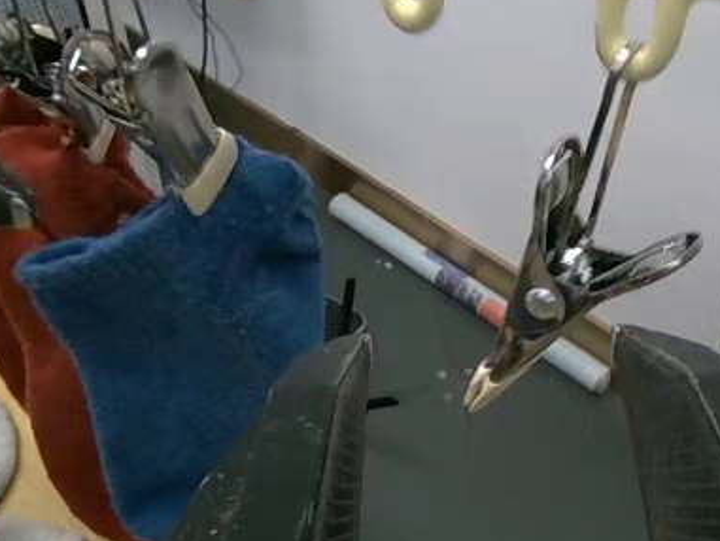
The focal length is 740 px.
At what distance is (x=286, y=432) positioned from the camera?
0.245 feet

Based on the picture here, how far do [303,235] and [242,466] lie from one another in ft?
0.465

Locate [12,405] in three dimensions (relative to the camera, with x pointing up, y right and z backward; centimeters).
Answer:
(-6.3, -16.0, -35.8)

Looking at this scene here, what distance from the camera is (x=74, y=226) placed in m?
0.217

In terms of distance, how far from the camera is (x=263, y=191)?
0.198 metres

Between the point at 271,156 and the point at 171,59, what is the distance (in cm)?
4.3

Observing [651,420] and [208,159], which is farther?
[208,159]

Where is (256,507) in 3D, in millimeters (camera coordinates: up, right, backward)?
(-21, -9, -67)

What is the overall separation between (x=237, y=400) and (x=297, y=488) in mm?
163

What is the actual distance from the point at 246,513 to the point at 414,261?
1.261 m

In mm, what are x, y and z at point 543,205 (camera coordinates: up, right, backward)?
(15, 43, -167)

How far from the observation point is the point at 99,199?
214mm

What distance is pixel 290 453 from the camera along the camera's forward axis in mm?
72

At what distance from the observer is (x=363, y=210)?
137.8 centimetres

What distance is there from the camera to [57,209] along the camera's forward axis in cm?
21.4

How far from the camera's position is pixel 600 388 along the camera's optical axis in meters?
1.165

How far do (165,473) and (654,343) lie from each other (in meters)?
0.184

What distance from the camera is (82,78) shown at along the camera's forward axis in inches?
6.47

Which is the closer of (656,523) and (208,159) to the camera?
(656,523)

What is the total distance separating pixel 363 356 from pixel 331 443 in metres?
0.023
